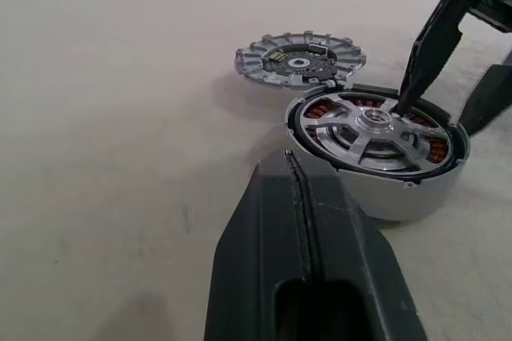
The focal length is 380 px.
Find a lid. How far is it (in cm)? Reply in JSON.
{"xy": [303, 60], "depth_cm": 29.0}
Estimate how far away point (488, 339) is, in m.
0.135
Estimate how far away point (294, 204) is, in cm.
6.8
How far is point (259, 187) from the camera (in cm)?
7.6
